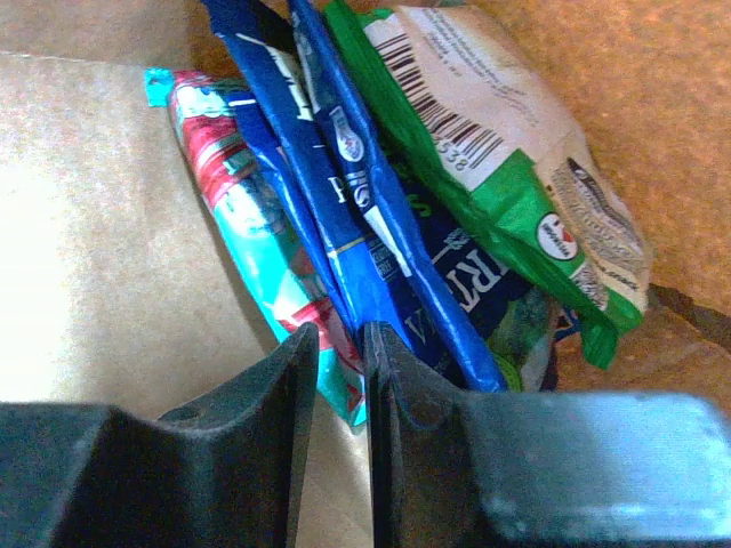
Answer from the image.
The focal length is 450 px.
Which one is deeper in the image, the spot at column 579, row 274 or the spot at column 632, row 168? the spot at column 632, row 168
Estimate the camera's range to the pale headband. pale headband not found
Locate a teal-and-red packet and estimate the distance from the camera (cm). column 229, row 183, 16.2 centimeters
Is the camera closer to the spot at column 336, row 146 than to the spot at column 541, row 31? yes
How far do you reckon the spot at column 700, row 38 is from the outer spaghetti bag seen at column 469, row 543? not in view
